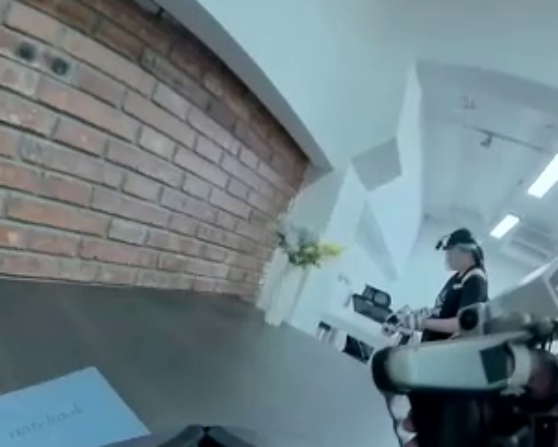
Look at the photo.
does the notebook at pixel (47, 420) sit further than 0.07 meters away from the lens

Yes.

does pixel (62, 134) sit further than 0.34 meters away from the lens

Yes.

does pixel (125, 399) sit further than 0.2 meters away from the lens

Yes.

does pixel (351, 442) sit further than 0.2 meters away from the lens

Yes.

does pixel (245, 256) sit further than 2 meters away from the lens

No.

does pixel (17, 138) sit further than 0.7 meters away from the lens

No.

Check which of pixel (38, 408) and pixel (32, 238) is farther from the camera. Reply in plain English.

Of the pair pixel (38, 408) and pixel (32, 238), the one farther out is pixel (32, 238).

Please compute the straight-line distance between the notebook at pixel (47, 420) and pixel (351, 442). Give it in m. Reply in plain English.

The segment joining the notebook at pixel (47, 420) and pixel (351, 442) has a length of 0.426 meters.

